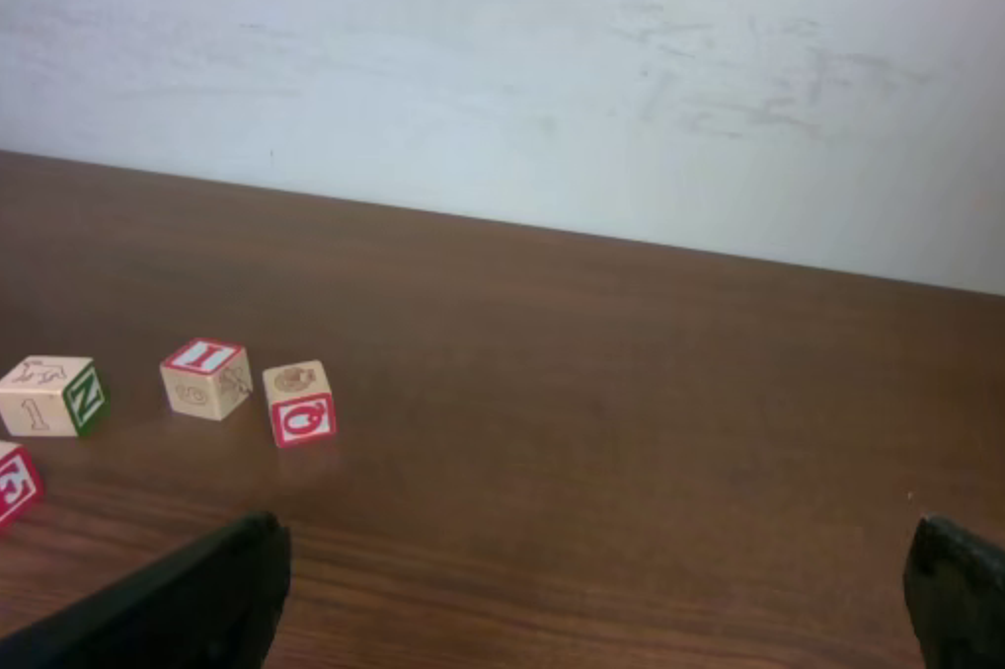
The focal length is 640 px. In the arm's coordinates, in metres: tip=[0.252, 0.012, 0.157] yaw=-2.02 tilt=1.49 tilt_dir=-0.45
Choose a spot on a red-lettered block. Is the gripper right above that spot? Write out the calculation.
Red-lettered block: pixel (4, 488)
Going straight down, the gripper lands: below the image
Gap right in the image ≈ -0.238 m
Gap up in the image ≈ 0.132 m
Image right, in the arm's axes = (cos(yaw), sin(yaw)) = (cos(-2.02), sin(-2.02)) = (-0.434, -0.901)
Image up, in the arm's axes = (-sin(yaw), cos(yaw)) = (0.901, -0.434)
Move = gap right × image right + gap up × image up = -0.238 × (-0.434, -0.901) + 0.132 × (0.901, -0.434) = (0.222, 0.157) m
New position = tip + move = (0.252, 0.012) + (0.222, 0.157) = (0.474, 0.169) m
Distance to move = √(0.222² + 0.157²) = 0.272 m
Lined up (within 0.02 m)? 0.272 ≥ 0.02, so no
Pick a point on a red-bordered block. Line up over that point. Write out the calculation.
Red-bordered block: pixel (305, 415)
Going straight down, the gripper lands: below the image
Gap right in the image ≈ -0.137 m
Gap up in the image ≈ 0.196 m
Image right, in the arm's axes = (cos(yaw), sin(yaw)) = (cos(-2.02), sin(-2.02)) = (-0.434, -0.901)
Image up, in the arm's axes = (-sin(yaw), cos(yaw)) = (0.901, -0.434)
Move = gap right × image right + gap up × image up = -0.137 × (-0.434, -0.901) + 0.196 × (0.901, -0.434) = (0.236, 0.038) m
New position = tip + move = (0.252, 0.012) + (0.236, 0.038) = (0.488, 0.050) m
Distance to move = √(0.236² + 0.038²) = 0.239 m
Already lined up (within 0.02 m)? 0.239 ≥ 0.02, so no
